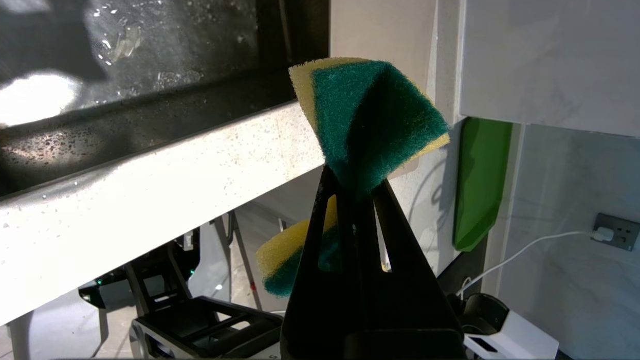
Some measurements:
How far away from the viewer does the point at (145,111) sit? About 0.452m
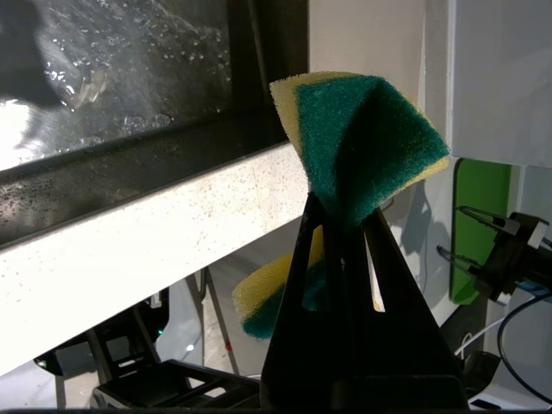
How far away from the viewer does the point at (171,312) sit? About 1.111m
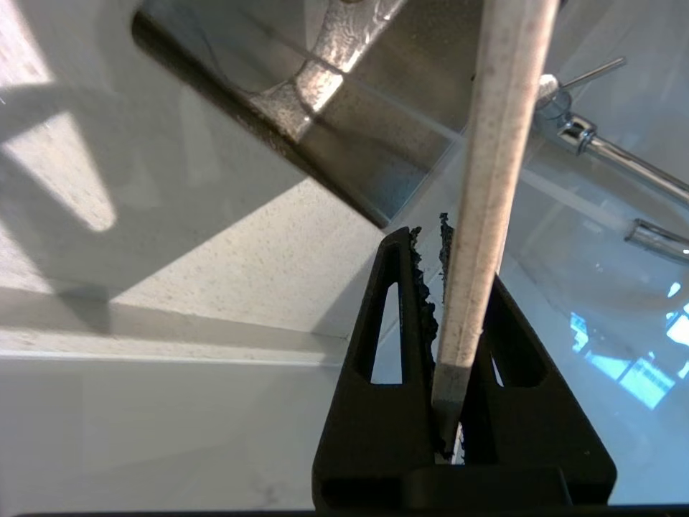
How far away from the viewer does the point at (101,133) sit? About 0.278m
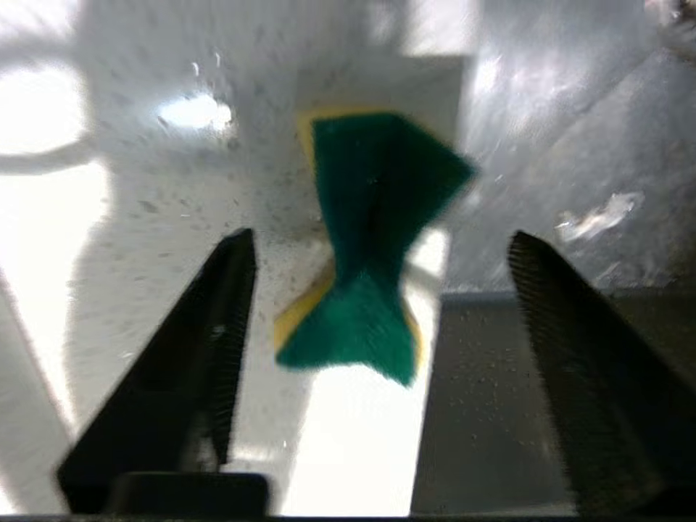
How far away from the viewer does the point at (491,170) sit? About 0.402m
